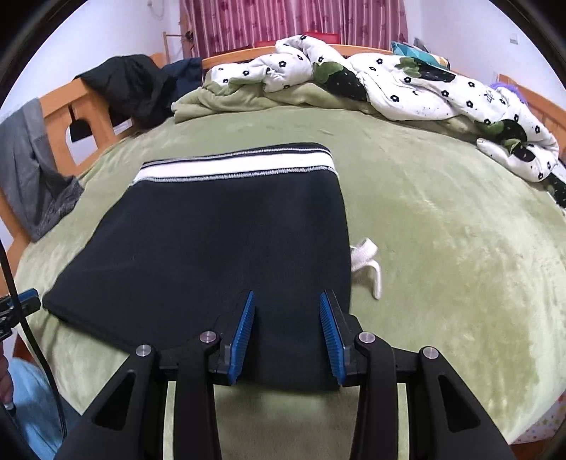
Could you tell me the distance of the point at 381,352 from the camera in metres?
0.067

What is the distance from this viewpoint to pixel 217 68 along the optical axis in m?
0.741

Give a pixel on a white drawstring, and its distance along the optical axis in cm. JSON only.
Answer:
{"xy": [368, 262], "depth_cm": 17.8}

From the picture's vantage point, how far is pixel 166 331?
12.9 cm

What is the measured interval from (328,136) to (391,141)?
146 millimetres

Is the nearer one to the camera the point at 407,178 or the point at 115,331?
the point at 115,331

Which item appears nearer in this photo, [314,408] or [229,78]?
[314,408]

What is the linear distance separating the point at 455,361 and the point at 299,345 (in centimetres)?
14.1

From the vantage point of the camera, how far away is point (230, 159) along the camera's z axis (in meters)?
0.253

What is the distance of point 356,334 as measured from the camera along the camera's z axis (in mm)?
79

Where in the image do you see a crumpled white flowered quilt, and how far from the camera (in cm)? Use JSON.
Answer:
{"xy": [407, 81], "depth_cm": 47.3}

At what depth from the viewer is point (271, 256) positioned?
0.522 feet

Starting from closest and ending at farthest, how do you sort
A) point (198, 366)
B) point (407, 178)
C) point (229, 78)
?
point (198, 366), point (407, 178), point (229, 78)

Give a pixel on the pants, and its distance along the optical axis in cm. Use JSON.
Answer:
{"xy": [219, 255], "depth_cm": 16.5}

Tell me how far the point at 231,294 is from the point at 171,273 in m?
0.058

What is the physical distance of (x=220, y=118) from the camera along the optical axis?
64.1cm

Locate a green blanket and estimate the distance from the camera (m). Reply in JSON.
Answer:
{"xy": [248, 96], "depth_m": 0.630}

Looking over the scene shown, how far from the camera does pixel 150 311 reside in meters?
0.137

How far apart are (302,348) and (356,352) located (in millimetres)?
56

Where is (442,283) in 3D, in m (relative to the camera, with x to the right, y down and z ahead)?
(0.156, 0.043, 0.175)

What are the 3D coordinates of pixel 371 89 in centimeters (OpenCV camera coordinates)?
(25.7, -45.9, 51.0)

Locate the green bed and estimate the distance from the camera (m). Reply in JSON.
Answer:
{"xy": [442, 248], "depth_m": 0.206}
